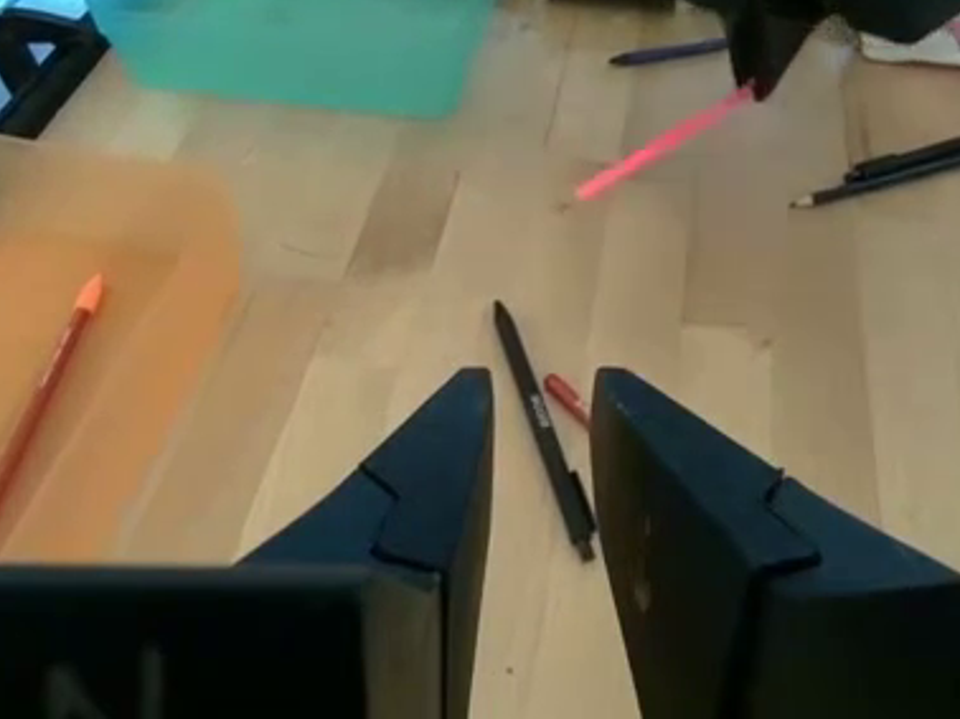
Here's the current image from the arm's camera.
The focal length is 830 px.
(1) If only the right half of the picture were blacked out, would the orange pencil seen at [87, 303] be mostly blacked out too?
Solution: No
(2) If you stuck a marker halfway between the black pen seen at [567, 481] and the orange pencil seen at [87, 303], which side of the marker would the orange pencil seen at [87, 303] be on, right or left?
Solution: Left
